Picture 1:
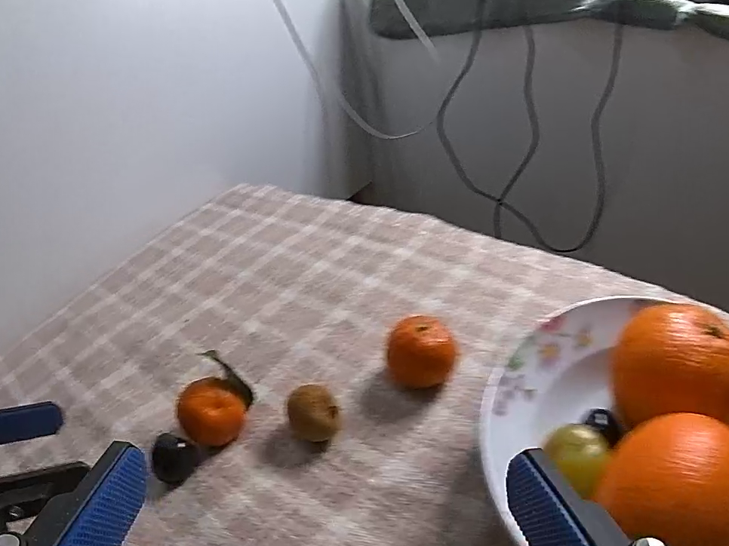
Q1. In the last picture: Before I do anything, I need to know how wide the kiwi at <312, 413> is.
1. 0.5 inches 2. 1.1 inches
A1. 2.

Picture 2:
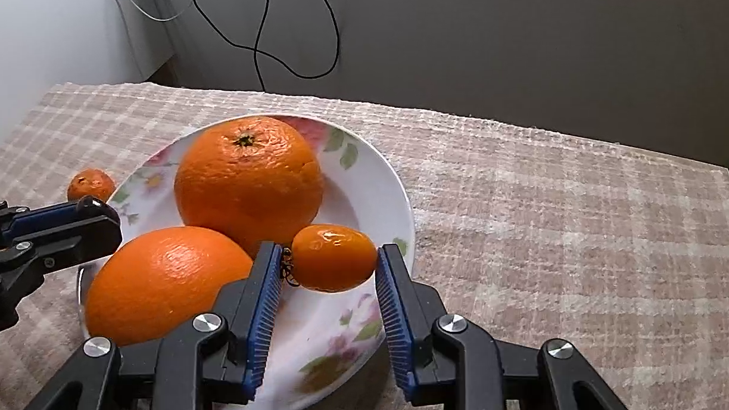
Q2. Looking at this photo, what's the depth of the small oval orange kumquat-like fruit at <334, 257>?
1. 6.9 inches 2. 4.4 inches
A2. 2.

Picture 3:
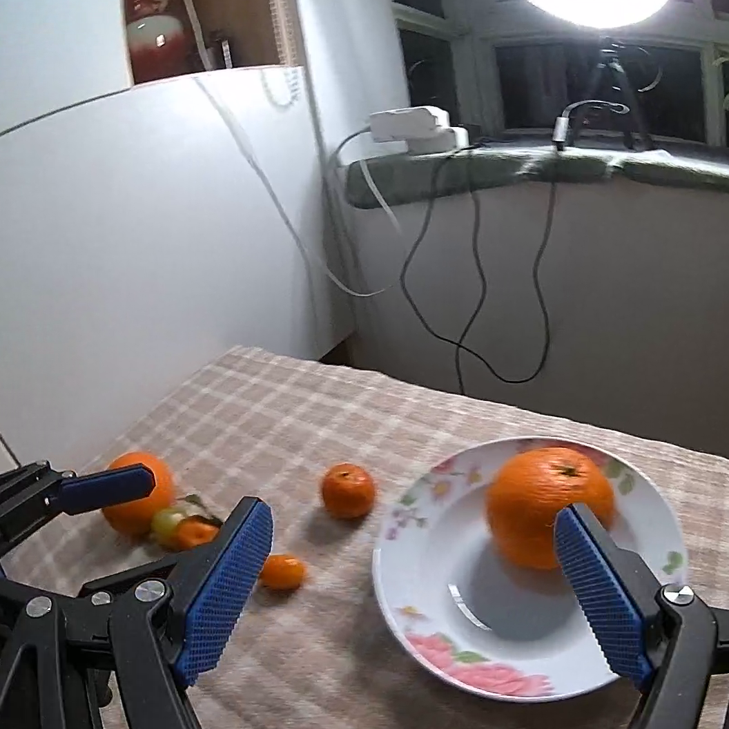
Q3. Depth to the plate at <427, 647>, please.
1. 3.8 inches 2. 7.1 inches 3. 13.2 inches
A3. 2.

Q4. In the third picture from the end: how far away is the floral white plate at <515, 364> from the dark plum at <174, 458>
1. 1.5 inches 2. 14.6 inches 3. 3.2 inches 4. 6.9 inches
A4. 4.

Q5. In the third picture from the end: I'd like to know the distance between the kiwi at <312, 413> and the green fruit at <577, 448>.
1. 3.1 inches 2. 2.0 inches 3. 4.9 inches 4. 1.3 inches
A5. 3.

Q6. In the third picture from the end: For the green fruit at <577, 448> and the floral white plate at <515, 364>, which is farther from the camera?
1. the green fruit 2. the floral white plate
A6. 2.

